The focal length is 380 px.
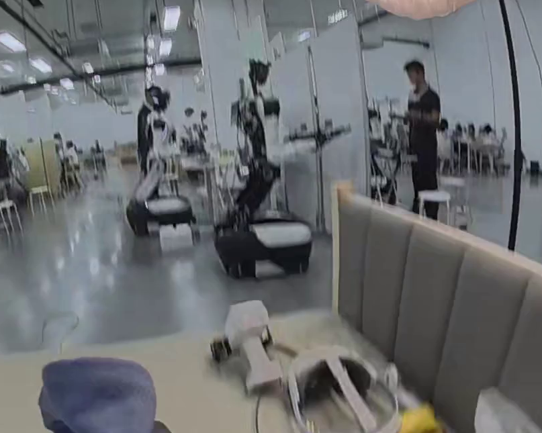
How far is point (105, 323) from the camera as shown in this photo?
207.7 cm

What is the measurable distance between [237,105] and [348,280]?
6.386 ft

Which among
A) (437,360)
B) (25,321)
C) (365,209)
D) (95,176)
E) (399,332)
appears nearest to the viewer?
(437,360)

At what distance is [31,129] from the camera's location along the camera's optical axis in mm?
6224

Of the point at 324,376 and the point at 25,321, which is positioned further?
the point at 25,321

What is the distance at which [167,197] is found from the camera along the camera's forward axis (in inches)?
161.12

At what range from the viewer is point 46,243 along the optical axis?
3.87 m

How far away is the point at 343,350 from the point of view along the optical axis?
85.9 cm

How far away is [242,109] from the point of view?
2.69m

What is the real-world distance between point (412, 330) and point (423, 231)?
21.6cm

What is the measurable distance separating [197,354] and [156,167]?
3.27 metres

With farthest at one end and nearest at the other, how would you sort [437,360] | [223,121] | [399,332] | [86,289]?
[223,121] → [86,289] → [399,332] → [437,360]

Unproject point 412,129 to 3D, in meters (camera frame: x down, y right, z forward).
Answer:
(-0.898, 1.518, 3.875)

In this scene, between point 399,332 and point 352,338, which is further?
point 352,338

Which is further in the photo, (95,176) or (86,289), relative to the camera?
(95,176)

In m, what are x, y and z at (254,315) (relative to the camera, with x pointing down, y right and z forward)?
(0.227, -0.033, 0.870)

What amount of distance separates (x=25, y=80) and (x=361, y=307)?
773.4 centimetres

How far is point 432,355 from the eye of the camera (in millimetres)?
754

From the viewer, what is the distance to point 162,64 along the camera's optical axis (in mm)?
6865

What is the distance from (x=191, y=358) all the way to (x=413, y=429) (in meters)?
0.59

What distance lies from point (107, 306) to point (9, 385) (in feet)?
5.26

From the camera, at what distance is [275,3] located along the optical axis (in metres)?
6.90

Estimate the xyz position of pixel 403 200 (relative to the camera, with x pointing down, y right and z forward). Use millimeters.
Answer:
(-198, 1506, 4254)
